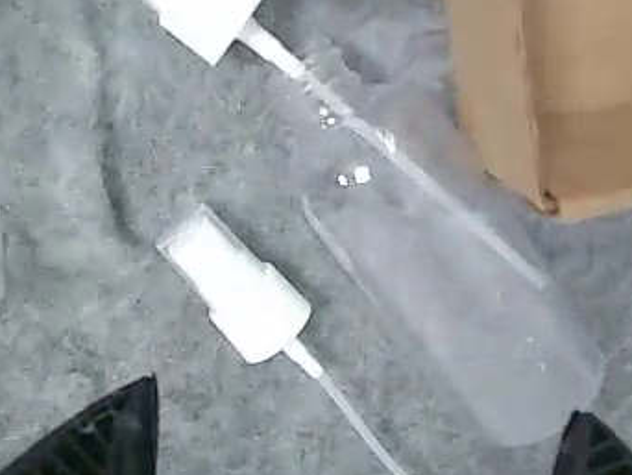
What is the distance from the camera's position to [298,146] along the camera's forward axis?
0.22 metres

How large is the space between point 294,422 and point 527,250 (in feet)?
0.28

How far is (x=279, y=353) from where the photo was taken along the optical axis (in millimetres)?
243

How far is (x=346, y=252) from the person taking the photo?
23.4cm

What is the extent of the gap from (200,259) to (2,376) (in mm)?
71

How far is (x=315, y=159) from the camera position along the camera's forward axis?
0.23 m

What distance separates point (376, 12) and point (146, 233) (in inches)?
3.26

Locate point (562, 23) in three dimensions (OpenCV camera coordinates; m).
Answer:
(0.063, -0.054, 0.222)

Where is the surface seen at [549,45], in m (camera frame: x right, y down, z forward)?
(0.060, -0.049, 0.224)

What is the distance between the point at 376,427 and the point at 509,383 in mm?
42

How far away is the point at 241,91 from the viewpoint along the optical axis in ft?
0.71

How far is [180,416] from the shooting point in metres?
0.24

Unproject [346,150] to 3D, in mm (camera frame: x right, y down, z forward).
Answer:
(8, -23, 225)

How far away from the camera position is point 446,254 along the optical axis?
0.24m

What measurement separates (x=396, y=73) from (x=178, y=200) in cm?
6.6

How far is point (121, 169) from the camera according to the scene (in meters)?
0.22

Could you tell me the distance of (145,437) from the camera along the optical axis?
118 mm

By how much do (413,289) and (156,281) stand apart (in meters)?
0.07
